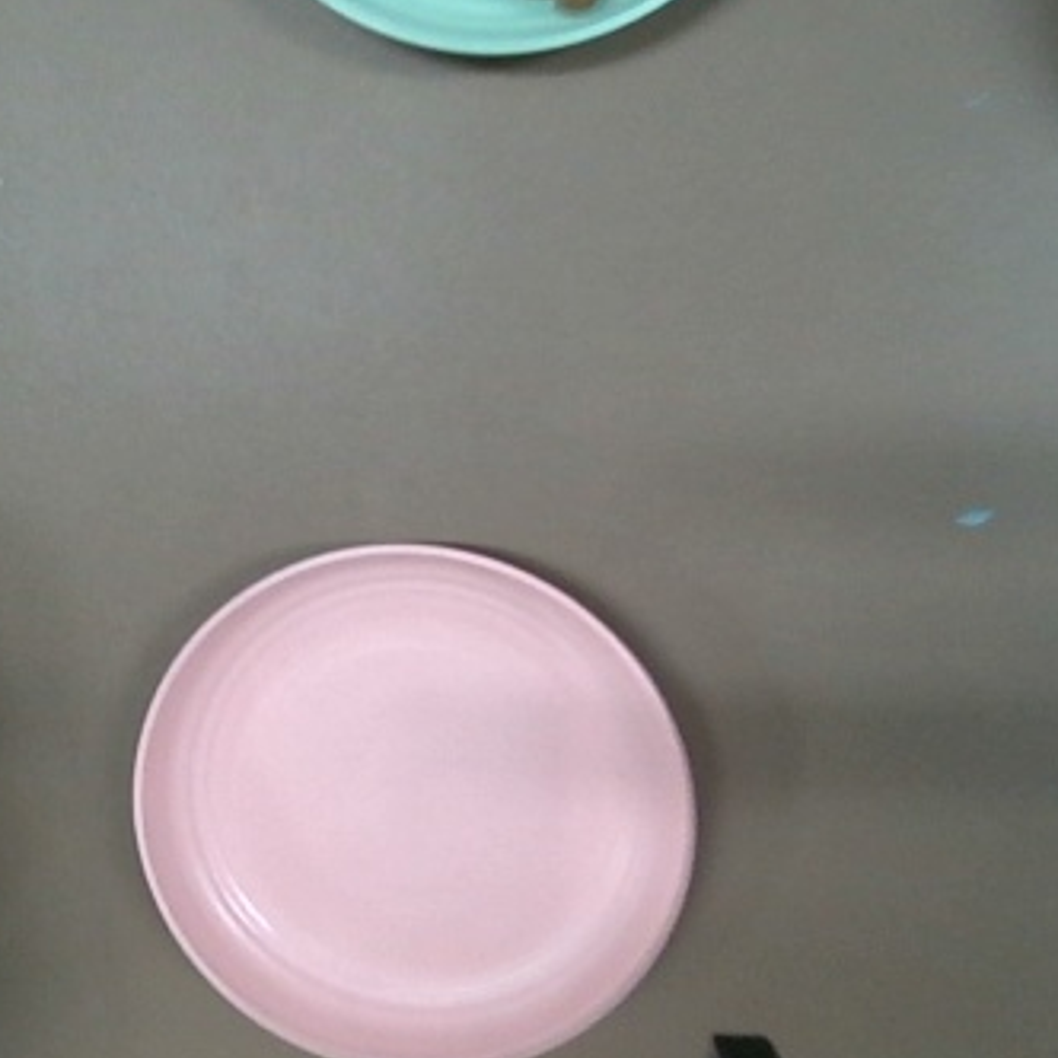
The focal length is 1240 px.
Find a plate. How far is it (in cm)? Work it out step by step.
Location: (415, 788)
Edge pixels: (135, 809), (693, 809)
Apparent size = 693 - 135 = 558 px
Physical size ≈ 20.3 cm
Depth = focal length · physical size / apparent size = 1240 · 20.3 / 558 = 45.1 cm
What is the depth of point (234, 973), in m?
0.47
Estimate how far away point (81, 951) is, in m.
0.49
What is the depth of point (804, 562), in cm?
42.2
